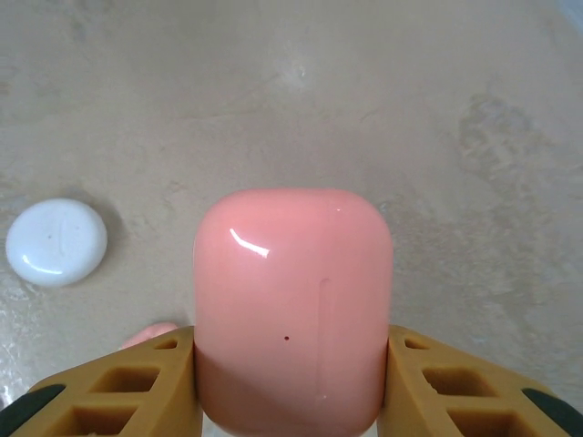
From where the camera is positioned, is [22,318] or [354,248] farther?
[22,318]

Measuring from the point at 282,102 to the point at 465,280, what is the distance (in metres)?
0.182

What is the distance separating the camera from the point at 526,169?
282mm

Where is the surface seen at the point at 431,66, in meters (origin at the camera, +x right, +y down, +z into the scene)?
(0.116, -0.127, 0.297)

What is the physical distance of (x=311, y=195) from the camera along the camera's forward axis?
0.078 meters

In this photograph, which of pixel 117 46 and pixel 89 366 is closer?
pixel 89 366

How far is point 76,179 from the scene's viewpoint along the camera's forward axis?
22.2cm

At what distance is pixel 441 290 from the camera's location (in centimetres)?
24.0

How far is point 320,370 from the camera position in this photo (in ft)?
0.237

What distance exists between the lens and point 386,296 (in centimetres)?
7.7

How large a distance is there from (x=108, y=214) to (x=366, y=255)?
7.68 inches

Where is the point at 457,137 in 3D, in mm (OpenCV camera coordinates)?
(130, -64, 280)

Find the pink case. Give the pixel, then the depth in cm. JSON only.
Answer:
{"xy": [291, 309], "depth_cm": 7.2}

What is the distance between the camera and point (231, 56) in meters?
0.267

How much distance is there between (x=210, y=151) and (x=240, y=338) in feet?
0.619

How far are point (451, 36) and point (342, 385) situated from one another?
0.333 metres

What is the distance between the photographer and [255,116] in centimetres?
25.6

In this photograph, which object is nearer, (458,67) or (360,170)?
(360,170)
